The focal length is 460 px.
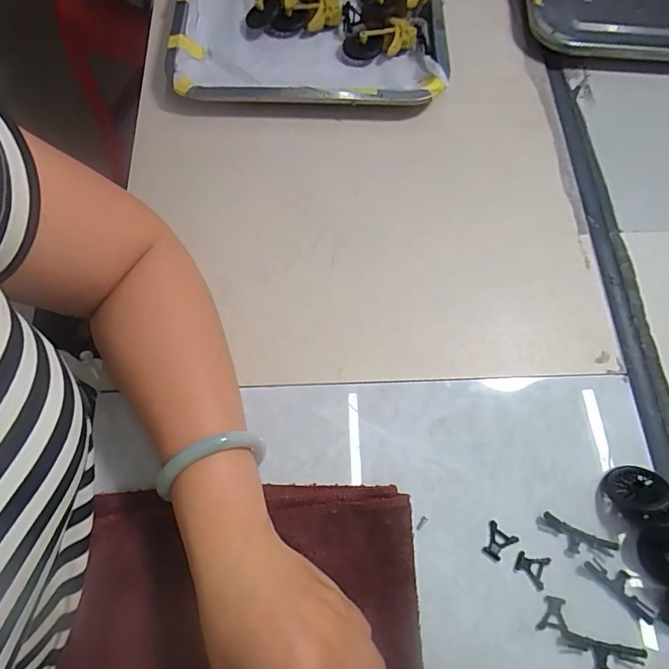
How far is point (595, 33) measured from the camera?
47.5cm

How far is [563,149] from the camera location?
0.433 m

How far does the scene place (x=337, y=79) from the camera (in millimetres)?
445

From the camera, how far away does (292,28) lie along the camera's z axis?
18.48 inches

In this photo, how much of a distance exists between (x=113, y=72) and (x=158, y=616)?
1102 millimetres

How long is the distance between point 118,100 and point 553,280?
41.66 inches

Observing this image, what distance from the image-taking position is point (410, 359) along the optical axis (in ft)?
1.173

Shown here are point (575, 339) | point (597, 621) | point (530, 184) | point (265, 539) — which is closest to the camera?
point (265, 539)

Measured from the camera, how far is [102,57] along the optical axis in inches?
39.19

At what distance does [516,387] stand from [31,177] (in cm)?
33.3

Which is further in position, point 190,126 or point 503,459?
point 190,126

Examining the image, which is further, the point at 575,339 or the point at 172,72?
the point at 172,72

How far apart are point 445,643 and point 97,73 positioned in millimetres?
1245

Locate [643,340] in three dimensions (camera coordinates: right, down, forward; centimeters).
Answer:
(24.8, 0.5, 36.8)

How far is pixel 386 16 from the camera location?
457 mm

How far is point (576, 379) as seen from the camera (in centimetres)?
35.3

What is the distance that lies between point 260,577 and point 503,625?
16.5cm

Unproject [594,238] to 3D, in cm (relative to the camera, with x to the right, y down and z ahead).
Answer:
(22.6, -8.3, 39.8)

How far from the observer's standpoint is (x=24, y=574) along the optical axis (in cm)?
21.0

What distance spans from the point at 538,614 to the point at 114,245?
0.349 metres

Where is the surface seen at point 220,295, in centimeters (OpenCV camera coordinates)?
(-9.1, -3.1, 36.5)

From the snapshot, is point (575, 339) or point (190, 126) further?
point (190, 126)

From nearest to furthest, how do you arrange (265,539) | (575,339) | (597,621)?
(265,539)
(597,621)
(575,339)
